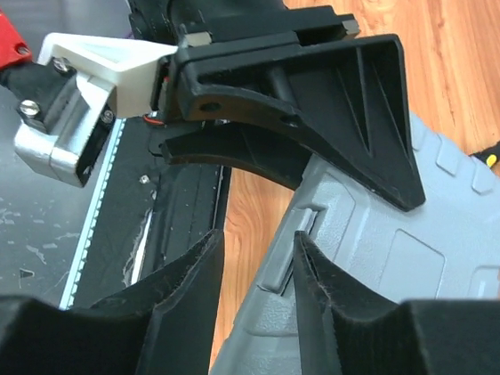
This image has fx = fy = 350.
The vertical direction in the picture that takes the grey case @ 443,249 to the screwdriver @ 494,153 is up.
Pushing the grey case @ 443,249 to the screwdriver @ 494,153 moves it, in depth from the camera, farther
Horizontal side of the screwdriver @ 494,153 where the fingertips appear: left
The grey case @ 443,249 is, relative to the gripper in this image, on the right.
